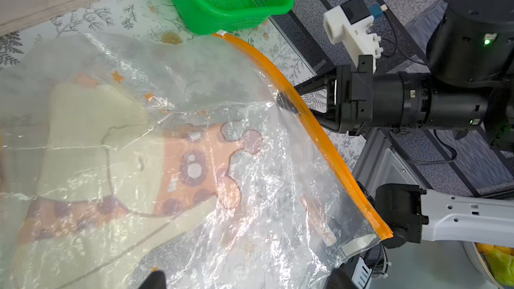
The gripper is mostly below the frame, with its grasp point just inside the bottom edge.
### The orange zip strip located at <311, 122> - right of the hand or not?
yes

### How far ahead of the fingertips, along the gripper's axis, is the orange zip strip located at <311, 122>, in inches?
About 8 inches along the axis.

